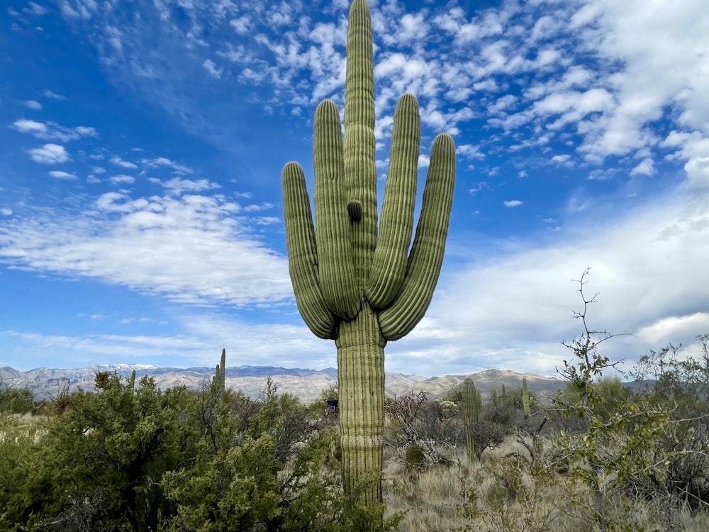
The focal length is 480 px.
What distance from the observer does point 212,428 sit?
205 inches

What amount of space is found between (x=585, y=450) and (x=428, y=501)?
419cm

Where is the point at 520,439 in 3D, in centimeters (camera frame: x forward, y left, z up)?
(777, -271, -283)

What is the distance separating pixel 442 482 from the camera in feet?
27.3

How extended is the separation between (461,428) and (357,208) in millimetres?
9828

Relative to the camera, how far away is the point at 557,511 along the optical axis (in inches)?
251

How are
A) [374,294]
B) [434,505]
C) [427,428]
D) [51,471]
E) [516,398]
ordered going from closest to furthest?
[51,471]
[374,294]
[434,505]
[427,428]
[516,398]

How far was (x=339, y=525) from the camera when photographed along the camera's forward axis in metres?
4.42

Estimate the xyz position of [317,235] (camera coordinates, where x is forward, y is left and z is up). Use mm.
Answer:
(6109, 478, 396)

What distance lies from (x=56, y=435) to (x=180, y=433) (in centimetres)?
116

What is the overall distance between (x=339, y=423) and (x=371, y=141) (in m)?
3.96

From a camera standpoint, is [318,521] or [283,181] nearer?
[318,521]

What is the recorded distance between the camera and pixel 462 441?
12.8 metres

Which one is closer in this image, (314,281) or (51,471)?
(51,471)

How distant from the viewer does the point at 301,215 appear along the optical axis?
6.46 meters

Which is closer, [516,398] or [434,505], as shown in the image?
[434,505]

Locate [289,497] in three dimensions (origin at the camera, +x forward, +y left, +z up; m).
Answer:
(4.78, 0.65, -2.33)

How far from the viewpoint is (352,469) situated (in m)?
5.46

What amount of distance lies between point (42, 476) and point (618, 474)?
514 cm

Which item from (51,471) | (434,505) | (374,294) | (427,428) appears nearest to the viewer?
(51,471)

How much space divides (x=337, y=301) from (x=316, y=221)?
1098 mm

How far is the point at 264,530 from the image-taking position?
15.4 ft

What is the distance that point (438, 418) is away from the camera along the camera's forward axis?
49.0 feet
